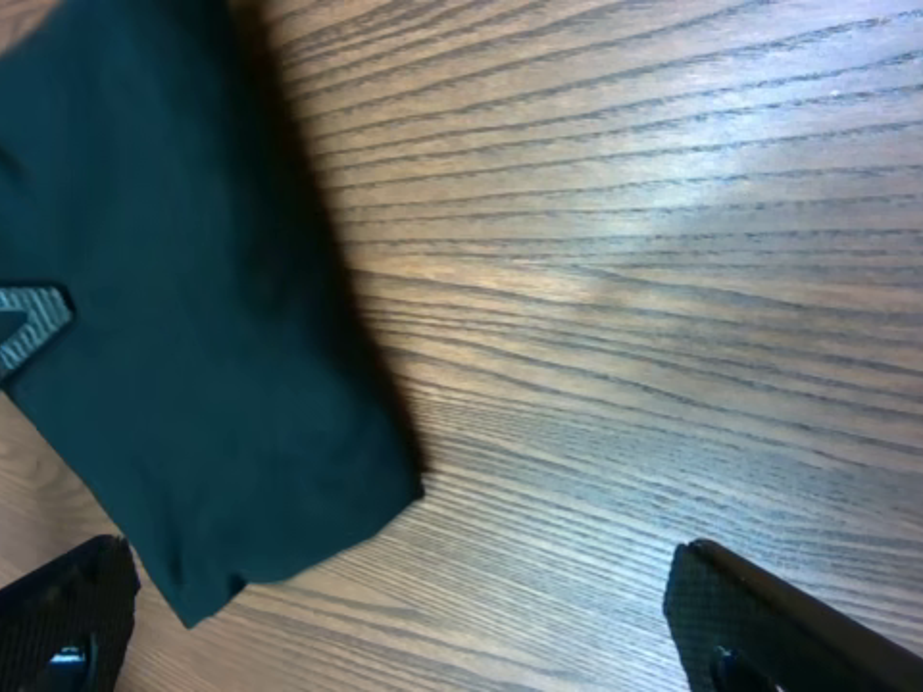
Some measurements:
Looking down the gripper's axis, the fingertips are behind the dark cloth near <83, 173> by 0.169 meters.
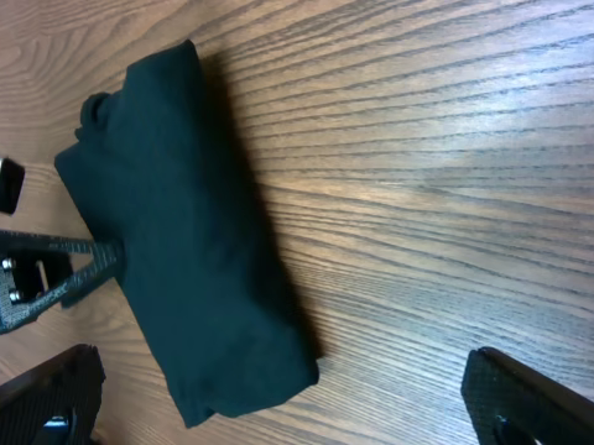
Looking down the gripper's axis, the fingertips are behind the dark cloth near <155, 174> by 0.176 meters.
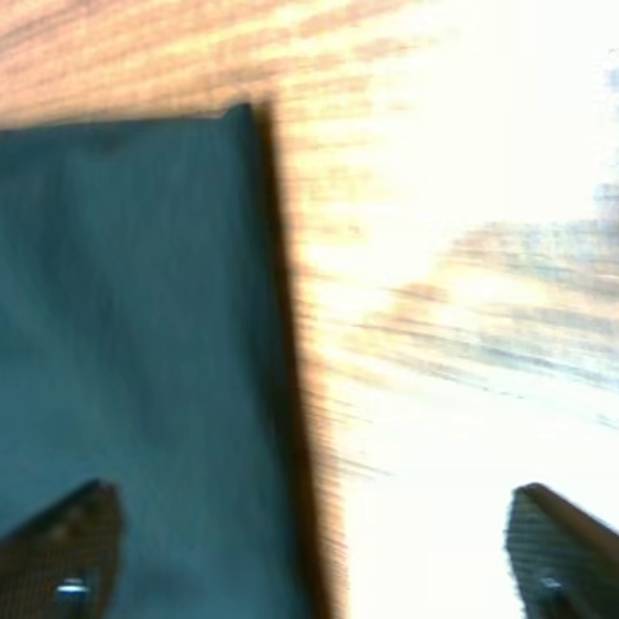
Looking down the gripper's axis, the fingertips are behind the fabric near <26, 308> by 0.137 meters.
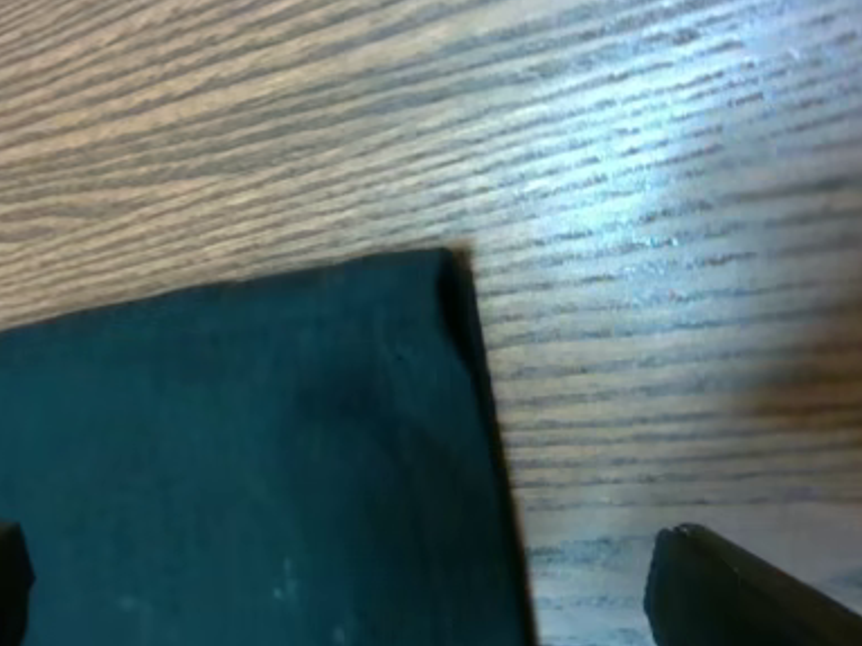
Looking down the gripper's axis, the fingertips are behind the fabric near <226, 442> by 0.064 meters.
